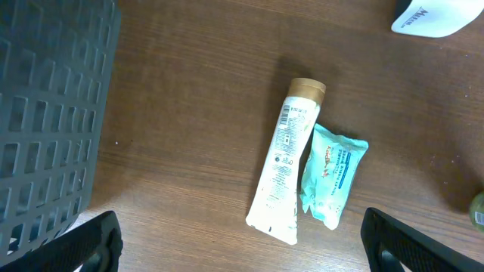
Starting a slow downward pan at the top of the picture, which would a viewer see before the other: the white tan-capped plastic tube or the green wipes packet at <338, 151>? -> the green wipes packet
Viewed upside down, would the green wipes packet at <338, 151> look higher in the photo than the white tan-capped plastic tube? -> no
